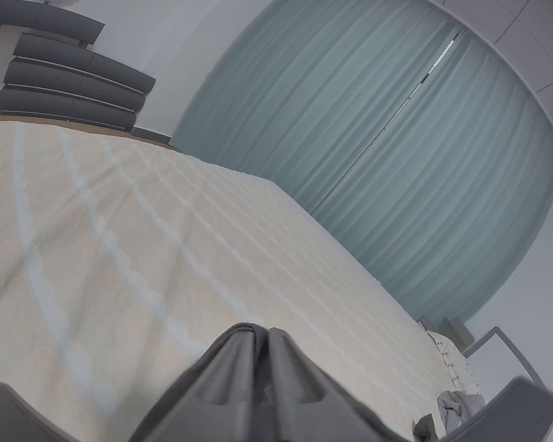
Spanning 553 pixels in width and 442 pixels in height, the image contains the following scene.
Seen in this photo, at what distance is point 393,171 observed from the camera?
120.5 centimetres

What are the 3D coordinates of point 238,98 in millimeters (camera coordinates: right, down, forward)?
(-327, -1107, 1507)

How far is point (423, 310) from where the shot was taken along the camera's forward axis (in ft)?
3.943

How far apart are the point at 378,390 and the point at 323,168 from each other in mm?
1332

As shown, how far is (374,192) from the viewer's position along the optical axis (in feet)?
4.152

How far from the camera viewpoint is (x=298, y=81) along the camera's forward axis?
133.3 centimetres

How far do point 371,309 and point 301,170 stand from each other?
44.14 inches

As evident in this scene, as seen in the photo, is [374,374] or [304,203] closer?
[374,374]

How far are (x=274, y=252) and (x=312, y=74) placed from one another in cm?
157.4

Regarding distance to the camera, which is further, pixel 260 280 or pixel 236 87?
pixel 236 87

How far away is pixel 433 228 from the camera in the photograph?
45.22 inches

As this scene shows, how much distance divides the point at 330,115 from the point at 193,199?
4.454ft

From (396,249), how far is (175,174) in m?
1.445

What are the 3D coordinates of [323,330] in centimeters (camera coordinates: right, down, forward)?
(7.7, 17.0, 26.2)

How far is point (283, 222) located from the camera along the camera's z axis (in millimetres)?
590

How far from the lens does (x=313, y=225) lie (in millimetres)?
924

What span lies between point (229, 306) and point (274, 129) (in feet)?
4.946

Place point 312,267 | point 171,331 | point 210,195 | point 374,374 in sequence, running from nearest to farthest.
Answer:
1. point 171,331
2. point 374,374
3. point 210,195
4. point 312,267

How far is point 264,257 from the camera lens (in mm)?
325

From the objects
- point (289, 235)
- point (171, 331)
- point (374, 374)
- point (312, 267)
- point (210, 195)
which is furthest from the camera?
point (289, 235)

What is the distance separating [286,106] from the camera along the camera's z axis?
54.69 inches

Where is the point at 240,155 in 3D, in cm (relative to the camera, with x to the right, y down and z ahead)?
(-29.9, -56.5, 155.4)
